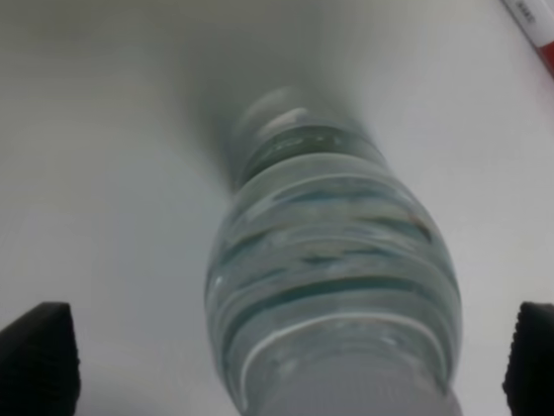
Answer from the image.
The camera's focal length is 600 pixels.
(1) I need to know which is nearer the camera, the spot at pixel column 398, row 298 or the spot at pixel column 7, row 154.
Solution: spot at pixel column 398, row 298
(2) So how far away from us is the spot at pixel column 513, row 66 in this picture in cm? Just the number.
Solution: 23.1
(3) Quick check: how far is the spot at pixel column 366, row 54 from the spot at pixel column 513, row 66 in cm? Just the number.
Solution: 5.7
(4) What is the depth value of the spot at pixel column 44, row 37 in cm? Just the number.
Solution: 22.9
